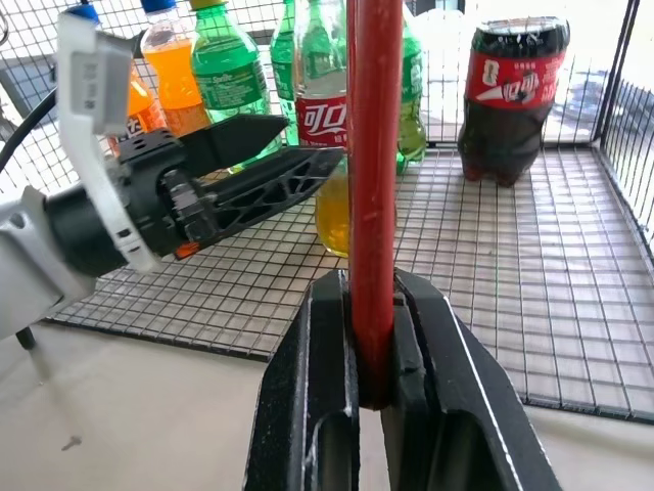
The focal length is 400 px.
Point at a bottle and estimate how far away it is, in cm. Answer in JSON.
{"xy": [226, 61], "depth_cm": 32.7}
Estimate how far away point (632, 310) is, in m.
0.206
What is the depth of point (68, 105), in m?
0.154
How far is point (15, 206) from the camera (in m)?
0.171
